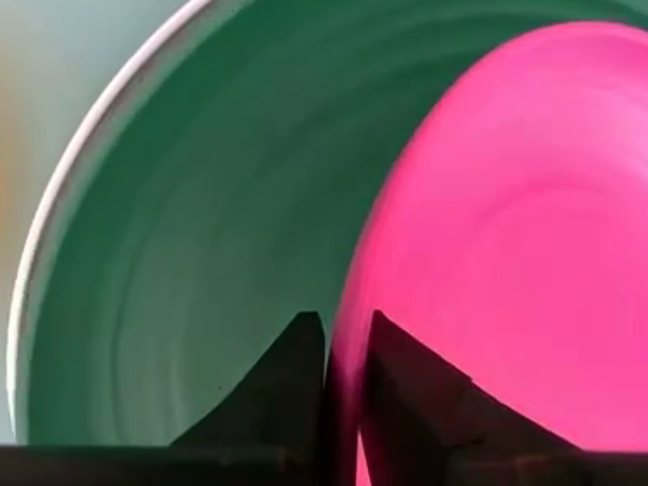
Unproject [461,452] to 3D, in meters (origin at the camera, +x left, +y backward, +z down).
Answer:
(-0.014, -0.059, 0.022)

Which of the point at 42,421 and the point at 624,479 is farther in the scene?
the point at 42,421

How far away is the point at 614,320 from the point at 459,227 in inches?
2.15

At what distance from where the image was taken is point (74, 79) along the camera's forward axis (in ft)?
0.436

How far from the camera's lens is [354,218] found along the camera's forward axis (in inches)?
5.82

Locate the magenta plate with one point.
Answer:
(586,249)

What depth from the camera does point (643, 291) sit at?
0.156 metres

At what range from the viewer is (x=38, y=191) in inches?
5.48

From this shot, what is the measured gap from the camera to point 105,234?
0.137 m

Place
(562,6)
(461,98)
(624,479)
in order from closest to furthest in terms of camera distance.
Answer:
(624,479) < (461,98) < (562,6)

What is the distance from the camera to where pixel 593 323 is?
0.151 m

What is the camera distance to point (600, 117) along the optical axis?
140 millimetres

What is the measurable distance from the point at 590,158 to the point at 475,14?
46 mm

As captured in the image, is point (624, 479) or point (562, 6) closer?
point (624, 479)

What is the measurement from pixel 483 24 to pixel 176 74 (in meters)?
0.080

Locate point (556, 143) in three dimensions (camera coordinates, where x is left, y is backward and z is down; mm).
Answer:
(-55, -137, -24)

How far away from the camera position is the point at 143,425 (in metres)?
0.142

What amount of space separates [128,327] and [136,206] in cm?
3.0
